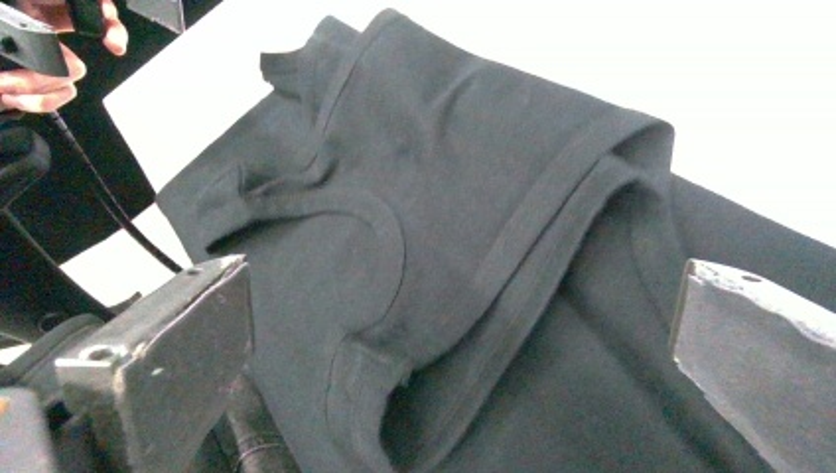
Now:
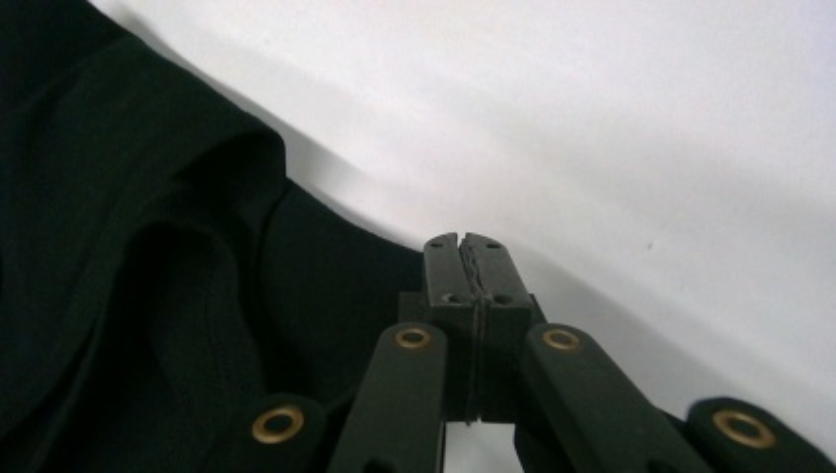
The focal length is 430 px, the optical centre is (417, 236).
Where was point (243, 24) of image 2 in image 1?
[550, 43]
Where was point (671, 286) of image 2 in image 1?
out of view
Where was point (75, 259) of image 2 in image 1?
[492, 211]
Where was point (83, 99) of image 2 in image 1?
[474, 96]
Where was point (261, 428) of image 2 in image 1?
on the gripper
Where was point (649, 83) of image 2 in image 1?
out of view
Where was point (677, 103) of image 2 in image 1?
out of view
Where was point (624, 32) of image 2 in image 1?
out of view
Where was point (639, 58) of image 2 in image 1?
out of view
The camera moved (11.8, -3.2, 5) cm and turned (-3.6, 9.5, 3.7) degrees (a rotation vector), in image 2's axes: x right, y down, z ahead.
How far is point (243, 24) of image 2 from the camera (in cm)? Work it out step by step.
Match in image 1: (550, 43)
Lens distortion: small
With the camera's turn undone = (550, 43) rotated by (3.6, -9.5, -3.7) degrees = (465, 11)
Shift in x = 465 − 243 = 222 px
Pixels from centre = 465 − 417 = 48 px
Depth = (focal length × move right − pixels from centre × move ahead) / shift = (430 × 11.8 − 48 × 5) / 222 = (5074 − 240) / 222 = 4834 / 222 = 21.8 cm
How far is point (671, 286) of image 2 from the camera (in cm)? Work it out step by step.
Match in image 1: out of view, so can't triangulate
Depth ≈ 11.8 cm
